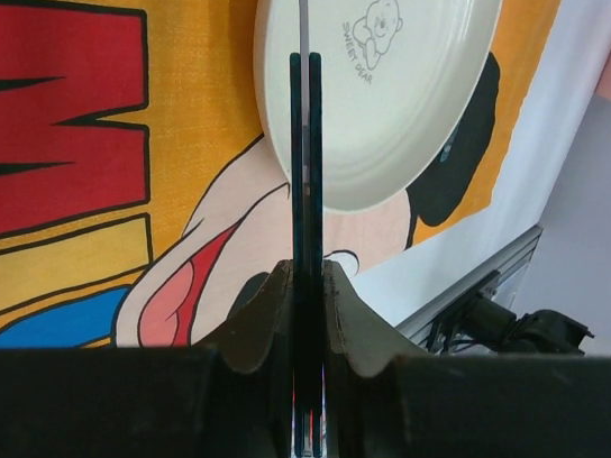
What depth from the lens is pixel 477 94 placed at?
1.205ft

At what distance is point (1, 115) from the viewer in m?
0.13

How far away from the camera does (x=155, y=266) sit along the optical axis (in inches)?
8.00

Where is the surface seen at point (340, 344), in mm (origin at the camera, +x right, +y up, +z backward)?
(6, -21, -80)

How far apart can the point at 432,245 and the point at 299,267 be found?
362 millimetres

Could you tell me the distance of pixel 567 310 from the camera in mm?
862

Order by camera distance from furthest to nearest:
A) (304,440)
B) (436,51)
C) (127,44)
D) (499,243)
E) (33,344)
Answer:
1. (499,243)
2. (436,51)
3. (33,344)
4. (127,44)
5. (304,440)

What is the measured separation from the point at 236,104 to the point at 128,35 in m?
0.06

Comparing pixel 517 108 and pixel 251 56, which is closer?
pixel 251 56

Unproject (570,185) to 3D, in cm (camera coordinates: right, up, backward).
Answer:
(48.2, 7.9, -79.1)

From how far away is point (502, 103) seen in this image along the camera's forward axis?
16.50 inches

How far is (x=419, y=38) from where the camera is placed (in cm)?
26.6

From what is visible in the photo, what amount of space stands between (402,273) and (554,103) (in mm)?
326

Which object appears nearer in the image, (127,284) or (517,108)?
(127,284)

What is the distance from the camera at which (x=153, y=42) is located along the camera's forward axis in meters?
0.15

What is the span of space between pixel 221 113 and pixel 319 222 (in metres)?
0.10

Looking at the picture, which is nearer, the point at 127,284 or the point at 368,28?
the point at 127,284

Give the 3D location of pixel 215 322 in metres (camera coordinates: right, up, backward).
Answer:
(-0.052, -0.054, -0.254)

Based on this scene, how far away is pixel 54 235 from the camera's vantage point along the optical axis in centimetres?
16.2

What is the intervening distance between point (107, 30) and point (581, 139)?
826 mm

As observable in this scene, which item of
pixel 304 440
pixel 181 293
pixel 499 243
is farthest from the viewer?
pixel 499 243

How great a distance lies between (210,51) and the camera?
173mm

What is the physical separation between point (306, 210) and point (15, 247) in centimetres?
11.1
